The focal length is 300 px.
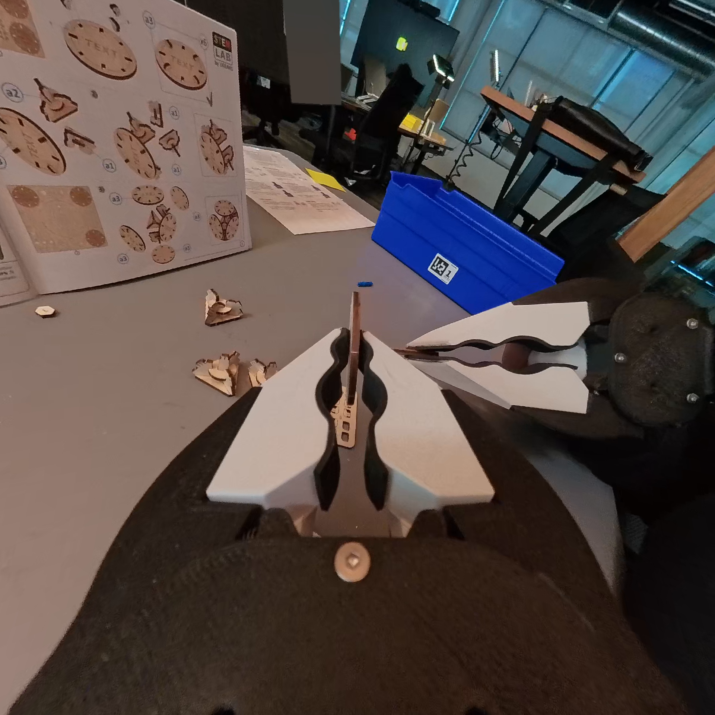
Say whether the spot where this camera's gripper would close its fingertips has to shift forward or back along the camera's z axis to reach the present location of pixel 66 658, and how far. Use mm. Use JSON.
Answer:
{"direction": "back", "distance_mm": 110}

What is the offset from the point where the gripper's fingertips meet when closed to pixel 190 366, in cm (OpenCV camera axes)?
(-11.5, 2.0, 5.3)

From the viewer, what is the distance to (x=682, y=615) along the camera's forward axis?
0.601 feet

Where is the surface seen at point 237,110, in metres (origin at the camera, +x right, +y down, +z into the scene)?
(-0.104, -0.215, 0.261)

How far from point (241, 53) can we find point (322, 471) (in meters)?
0.36

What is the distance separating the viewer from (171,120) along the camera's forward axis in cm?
22.0

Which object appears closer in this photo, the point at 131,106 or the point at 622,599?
the point at 131,106

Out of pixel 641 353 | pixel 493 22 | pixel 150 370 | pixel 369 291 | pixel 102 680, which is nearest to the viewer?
pixel 102 680

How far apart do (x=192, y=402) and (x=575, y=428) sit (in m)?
0.23

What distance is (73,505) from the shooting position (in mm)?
134

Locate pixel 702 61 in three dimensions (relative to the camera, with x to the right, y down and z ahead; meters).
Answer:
(4.071, -3.491, 3.535)

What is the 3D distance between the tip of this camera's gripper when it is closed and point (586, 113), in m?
1.67

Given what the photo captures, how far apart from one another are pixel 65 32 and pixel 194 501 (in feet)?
0.85

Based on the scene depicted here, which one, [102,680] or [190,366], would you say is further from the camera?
[190,366]

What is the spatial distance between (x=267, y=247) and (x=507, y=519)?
1.178 feet

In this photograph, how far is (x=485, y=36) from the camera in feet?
16.26

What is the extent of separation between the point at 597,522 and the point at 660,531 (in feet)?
0.13

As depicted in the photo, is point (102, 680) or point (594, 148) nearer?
point (102, 680)

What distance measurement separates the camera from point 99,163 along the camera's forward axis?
19.4cm

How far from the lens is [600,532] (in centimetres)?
26.1

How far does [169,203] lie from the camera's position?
23.8 cm

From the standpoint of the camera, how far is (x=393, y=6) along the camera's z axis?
4446mm

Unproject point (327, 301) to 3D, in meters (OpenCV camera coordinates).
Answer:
(-0.033, -0.062, 0.329)

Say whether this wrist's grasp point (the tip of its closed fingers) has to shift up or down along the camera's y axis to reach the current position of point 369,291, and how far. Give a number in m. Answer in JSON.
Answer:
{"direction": "up", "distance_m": 0.070}

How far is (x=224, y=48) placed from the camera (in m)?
0.23

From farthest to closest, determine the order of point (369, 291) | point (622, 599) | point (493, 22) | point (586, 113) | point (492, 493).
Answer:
1. point (493, 22)
2. point (586, 113)
3. point (369, 291)
4. point (622, 599)
5. point (492, 493)

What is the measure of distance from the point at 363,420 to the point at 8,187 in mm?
254
